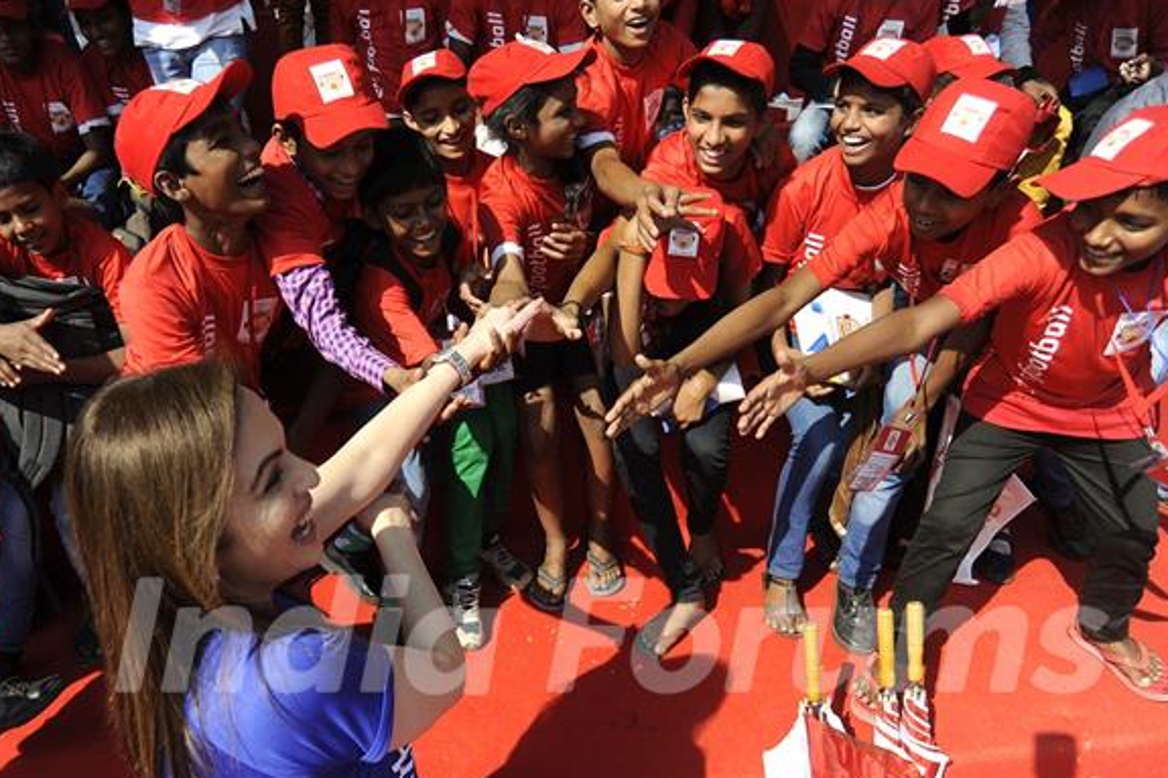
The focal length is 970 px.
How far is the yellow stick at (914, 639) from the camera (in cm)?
196.4
